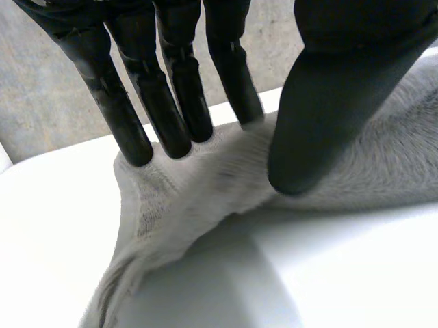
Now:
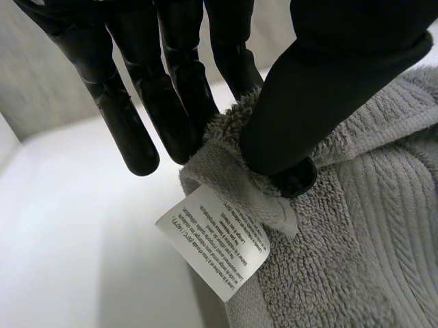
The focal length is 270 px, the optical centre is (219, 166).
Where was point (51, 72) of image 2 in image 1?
[44, 100]
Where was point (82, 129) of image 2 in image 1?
[69, 151]
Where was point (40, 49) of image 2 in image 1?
[35, 80]
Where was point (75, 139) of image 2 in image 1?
[61, 159]
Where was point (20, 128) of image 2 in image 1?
[14, 152]
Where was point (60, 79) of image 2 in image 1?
[52, 106]
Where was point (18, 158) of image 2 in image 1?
[6, 176]
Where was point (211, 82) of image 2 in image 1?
hidden
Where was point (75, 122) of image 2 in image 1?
[65, 145]
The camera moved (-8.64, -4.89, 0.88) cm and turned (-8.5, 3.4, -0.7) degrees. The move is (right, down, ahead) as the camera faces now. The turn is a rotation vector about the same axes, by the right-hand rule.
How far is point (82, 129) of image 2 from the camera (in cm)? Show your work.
Match in image 1: (69, 151)
Lens distortion: small
With the camera's turn undone = (69, 151) rotated by (8.5, -3.4, 0.7) degrees = (44, 107)
Shift in x = 44 - 82 = -38 px
Pixels from centre = 44 - 219 = -175 px
Depth = (focal length · move right - pixels from centre · move ahead) / shift = (270 · (-8.64) - (-175) · 0.88) / (-38) = (-2332.8 - (-154)) / (-38) = -2178.8 / (-38) = 57.3 cm
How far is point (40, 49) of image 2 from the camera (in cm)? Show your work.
Match in image 1: (35, 80)
Lens distortion: small
With the camera's turn undone = (35, 80) rotated by (8.5, -3.4, 0.7) degrees = (-1, 25)
Shift in x = -1 - 40 = -41 px
Pixels from centre = -1 - 219 = -220 px
Depth = (focal length · move right - pixels from centre · move ahead) / shift = (270 · (-8.64) - (-220) · 0.88) / (-41) = (-2332.8 - (-193.6)) / (-41) = -2139.2 / (-41) = 52.2 cm
